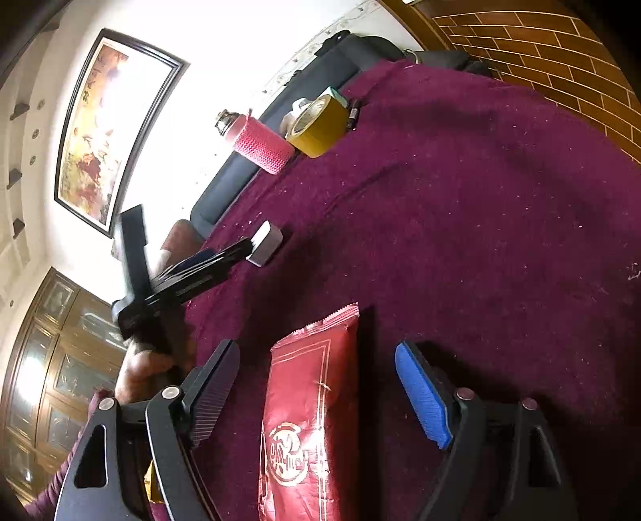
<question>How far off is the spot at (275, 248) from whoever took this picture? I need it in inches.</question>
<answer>11.4 in</answer>
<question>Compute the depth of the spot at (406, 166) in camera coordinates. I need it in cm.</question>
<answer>18.0 cm</answer>
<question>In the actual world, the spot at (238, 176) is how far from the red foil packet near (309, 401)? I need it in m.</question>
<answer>1.558 m</answer>
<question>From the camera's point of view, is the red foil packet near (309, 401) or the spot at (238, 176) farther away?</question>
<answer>The spot at (238, 176)</answer>
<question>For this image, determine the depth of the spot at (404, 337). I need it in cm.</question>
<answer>12.1 cm</answer>
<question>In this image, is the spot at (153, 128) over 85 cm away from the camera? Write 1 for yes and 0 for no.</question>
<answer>1</answer>
